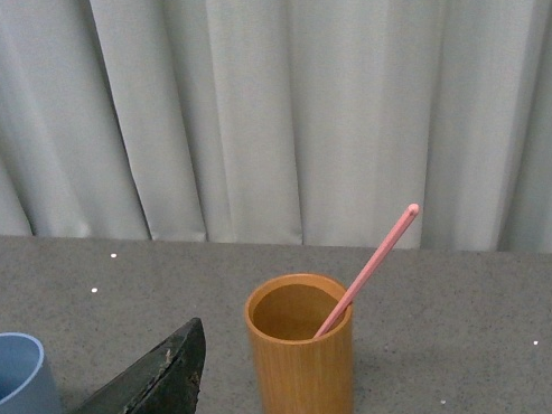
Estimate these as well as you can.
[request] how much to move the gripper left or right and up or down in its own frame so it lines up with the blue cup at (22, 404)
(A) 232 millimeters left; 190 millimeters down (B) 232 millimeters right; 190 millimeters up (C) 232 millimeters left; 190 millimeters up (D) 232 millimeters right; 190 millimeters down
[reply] (A)
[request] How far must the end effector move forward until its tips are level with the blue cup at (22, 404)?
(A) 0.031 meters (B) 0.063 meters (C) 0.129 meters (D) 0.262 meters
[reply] (C)
